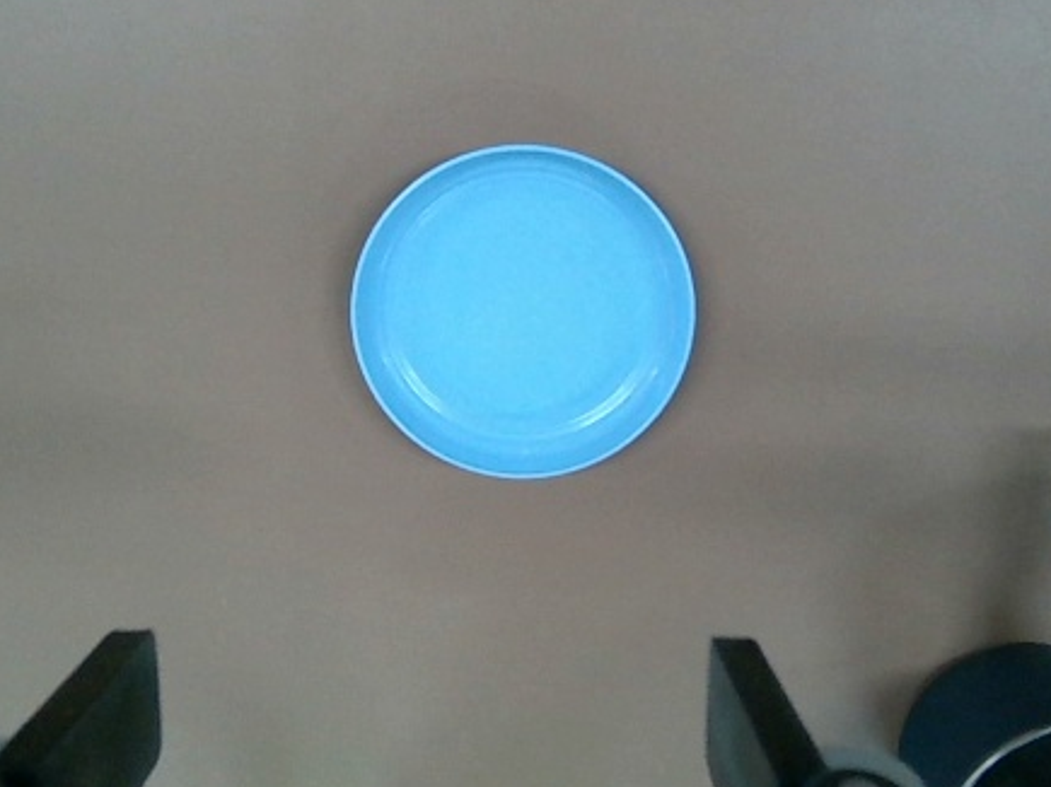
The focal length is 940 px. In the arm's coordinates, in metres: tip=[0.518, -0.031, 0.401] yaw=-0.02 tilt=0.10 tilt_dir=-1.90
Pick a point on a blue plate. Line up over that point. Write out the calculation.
Blue plate: at (523, 286)
Spot straight below the gripper: (499, 276)
Offset right in the picture ≈ 0.014 m
Offset up in the picture ≈ -0.006 m
Picture right, in the arm's axes = (cos(yaw), sin(yaw)) = (cos(-0.02), sin(-0.02)) = (1.000, -0.020)
Picture up, in the arm's axes = (-sin(yaw), cos(yaw)) = (0.020, 1.000)
Move = offset right × picture right + offset up × picture up = 0.014 × (1.000, -0.020) + (-0.006) × (0.020, 1.000) = (0.014, -0.006) m
New position = tip + move = (0.518, -0.031) + (0.014, -0.006) = (0.532, -0.037) m
Length of the move = √(0.014² + (-0.006)²) = 0.015 m
Lined up already (within 0.02 m)? 0.015 < 0.02, so yes
